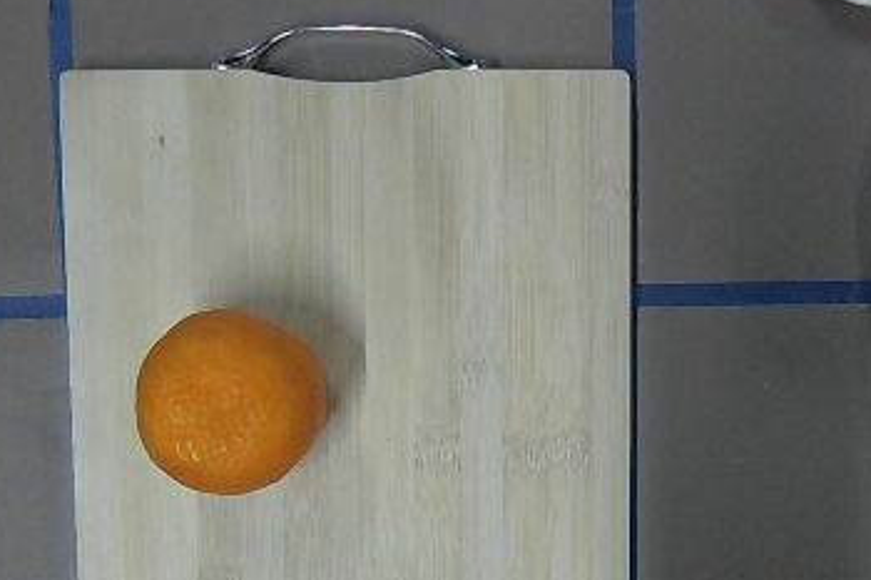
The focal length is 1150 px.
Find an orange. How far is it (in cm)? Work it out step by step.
Position in the image: (230, 397)
Opposite edges: (138, 402), (324, 402)
Apparent span = 324 - 138 = 186 px
Real span: about 6.9 cm
Depth = focal length * real span / apparent span = 1150 * 6.9 / 186 = 42.7 cm
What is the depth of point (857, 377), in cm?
51.1
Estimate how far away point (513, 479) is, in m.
0.502
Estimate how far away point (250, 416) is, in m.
0.435
